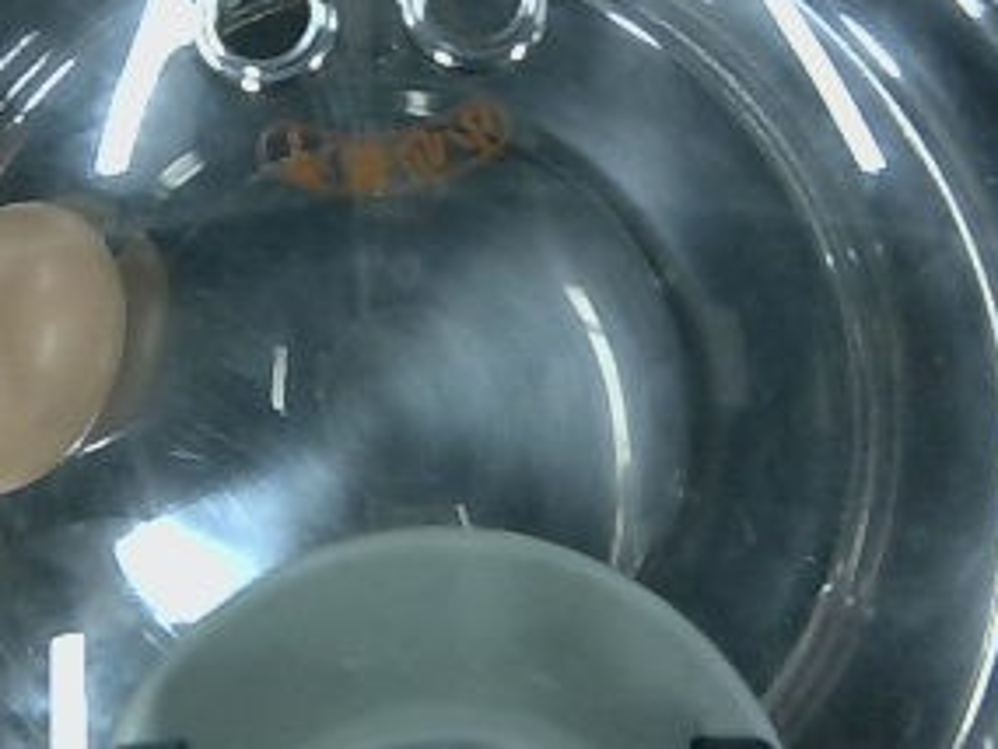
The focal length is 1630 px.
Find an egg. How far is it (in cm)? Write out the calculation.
Location: (15, 313)
Edges: (7, 208), (7, 491)
Apparent span = 491 - 208 = 283 px
Actual span ≈ 4.5 cm
Depth = focal length * actual span / apparent span = 1630 * 4.5 / 283 = 25.9 cm
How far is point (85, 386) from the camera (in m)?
0.26
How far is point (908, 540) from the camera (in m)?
0.26
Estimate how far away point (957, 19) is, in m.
0.22
